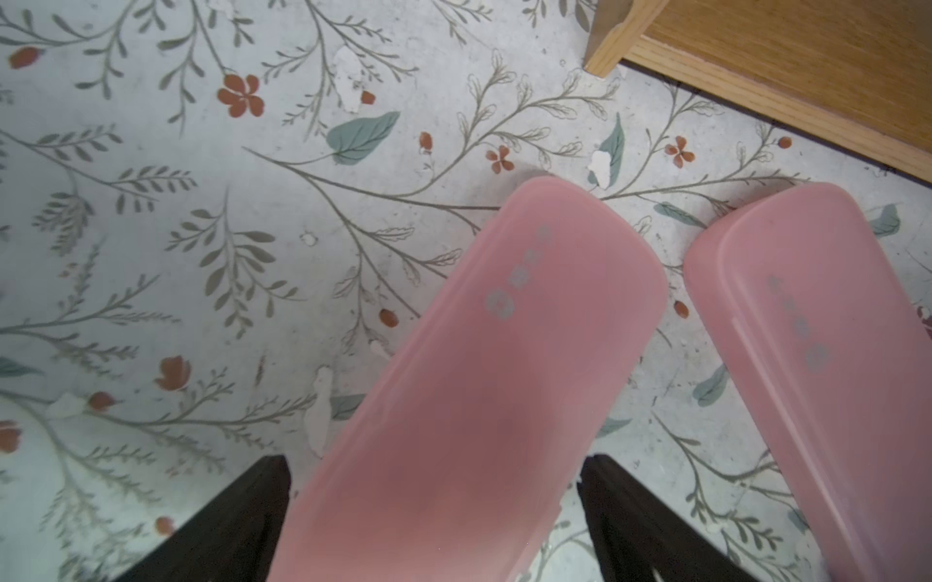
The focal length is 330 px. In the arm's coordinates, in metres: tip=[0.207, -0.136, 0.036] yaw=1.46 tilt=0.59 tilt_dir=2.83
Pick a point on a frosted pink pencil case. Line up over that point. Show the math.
Frosted pink pencil case: pixel (804, 308)
Going straight down, the gripper lands at: (434, 437)
Error right in the picture: about 0.162 m
Error up in the picture: about 0.046 m
Picture right, in the arm's axes = (cos(yaw), sin(yaw)) = (cos(1.46), sin(1.46)) = (0.111, 0.994)
Picture up, in the arm's axes = (-sin(yaw), cos(yaw)) = (-0.994, 0.111)
Move = error right * picture right + error up * picture up = 0.162 * (0.111, 0.994) + 0.046 * (-0.994, 0.111) = (-0.028, 0.166) m
Goal = tip + move = (0.207, -0.136) + (-0.028, 0.166) = (0.179, 0.030) m
Length of the move = sqrt((-0.028)^2 + 0.166^2) = 0.168 m
Already lined up (within 0.02 m)? 0.168 >= 0.02, so no
